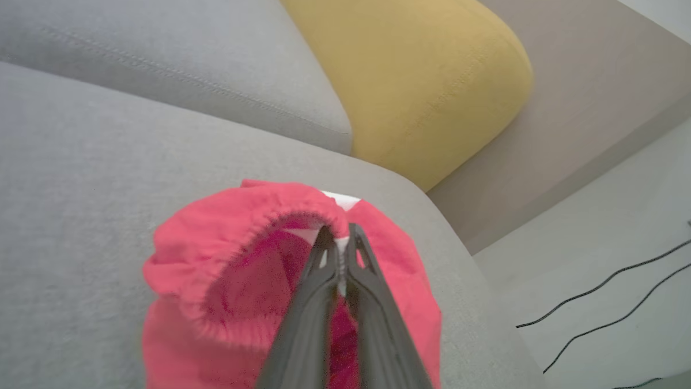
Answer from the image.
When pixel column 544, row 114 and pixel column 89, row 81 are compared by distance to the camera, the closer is pixel column 89, row 81.
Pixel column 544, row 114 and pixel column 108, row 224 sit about 0.817m from each other.
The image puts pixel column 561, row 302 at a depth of 0.704m.
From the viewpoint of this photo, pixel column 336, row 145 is 0.614m away.
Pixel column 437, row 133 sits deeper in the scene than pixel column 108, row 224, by 0.492m.
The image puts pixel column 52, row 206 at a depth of 0.137m.
